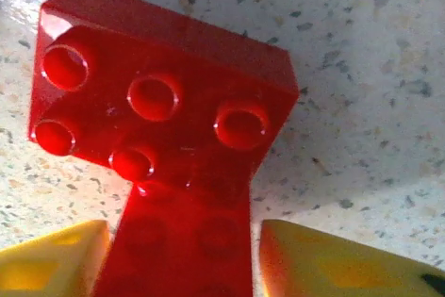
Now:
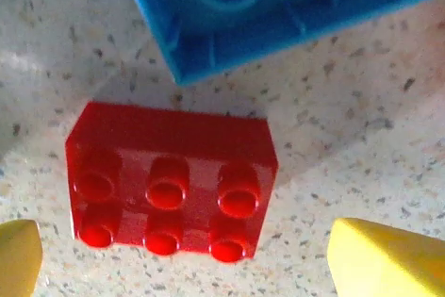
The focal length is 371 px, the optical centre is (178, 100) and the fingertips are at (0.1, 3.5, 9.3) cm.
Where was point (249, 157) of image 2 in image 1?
[265, 78]
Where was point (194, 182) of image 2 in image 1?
[190, 95]
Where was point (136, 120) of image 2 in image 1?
[134, 11]
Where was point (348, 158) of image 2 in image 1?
[367, 123]
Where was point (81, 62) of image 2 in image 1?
out of view
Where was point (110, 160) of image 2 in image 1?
[92, 44]
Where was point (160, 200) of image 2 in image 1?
[144, 106]
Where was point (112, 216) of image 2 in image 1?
[80, 118]
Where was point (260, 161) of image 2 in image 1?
[278, 85]
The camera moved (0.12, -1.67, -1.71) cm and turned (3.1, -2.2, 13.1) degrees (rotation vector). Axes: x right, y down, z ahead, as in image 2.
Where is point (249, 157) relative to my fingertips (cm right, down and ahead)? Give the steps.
In image 1: (265, 78)
Lens distortion: small
With the camera's turn undone = (265, 78) rotated by (-3.1, 2.2, -13.1) degrees = (275, 77)
Disparity in y = 77 - 157 = -80 px
Pixels from centre = 77 - 100 = -23 px
Depth = (focal length * move down - pixels from centre * move ahead) / disparity = (371 * (-1.67) - (-23) * (-1.71)) / (-80) = (-619.57 - 39.33) / (-80) = -658.9 / (-80) = 8.2 cm
Right of the camera = (x - centre x) * depth / focal length = (249 - 178) * 8.2 / 371 = 1.6 cm
Down from the camera = (y - centre y) * depth / focal length = (157 - 100) * 8.2 / 371 = 1.3 cm
From the fingertips = (right, down, depth) - fingertips = (1.6, 1.3, 8.2) - (0.1, 3.5, 9.3) = (1.5, -2.2, -1.1) cm
Between the fingers? no
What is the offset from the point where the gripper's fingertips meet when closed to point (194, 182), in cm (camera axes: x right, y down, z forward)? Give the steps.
In image 1: (190, 95)
Lens distortion: small
With the camera's turn undone = (190, 95) rotated by (-3.1, 2.2, -13.1) degrees = (205, 111)
Disparity in y = 111 - 182 = -71 px
Pixels from centre = 111 - 100 = 11 px
Depth = (focal length * move down - pixels from centre * move ahead) / disparity = (371 * (-1.67) - 11 * (-1.71)) / (-71) = (-619.57 - (-18.81)) / (-71) = -600.76 / (-71) = 8.5 cm
Right of the camera = (x - centre x) * depth / focal length = (194 - 178) * 8.5 / 371 = 0.4 cm
Down from the camera = (y - centre y) * depth / focal length = (182 - 100) * 8.5 / 371 = 1.9 cm
From the fingertips = (right, down, depth) - fingertips = (0.4, 1.9, 8.5) - (0.1, 3.5, 9.3) = (0.3, -1.6, -0.8) cm
Between the fingers? maybe
